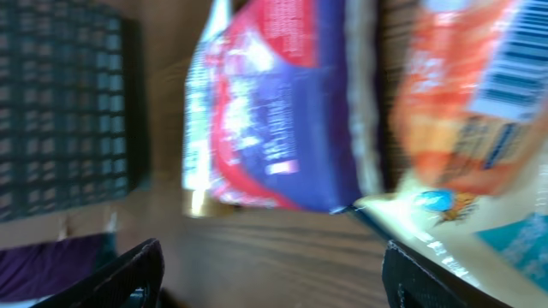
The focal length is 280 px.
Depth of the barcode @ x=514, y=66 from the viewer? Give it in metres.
That's 0.068 metres.
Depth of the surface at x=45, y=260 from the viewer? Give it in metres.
That's 0.990 metres.
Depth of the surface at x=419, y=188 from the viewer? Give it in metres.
That's 0.110 metres.
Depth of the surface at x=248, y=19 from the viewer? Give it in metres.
That's 0.167 metres.
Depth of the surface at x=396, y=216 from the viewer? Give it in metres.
That's 0.115 metres.
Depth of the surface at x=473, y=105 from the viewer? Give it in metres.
That's 0.074 metres.
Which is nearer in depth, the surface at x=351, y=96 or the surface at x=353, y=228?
The surface at x=351, y=96 sits closer.
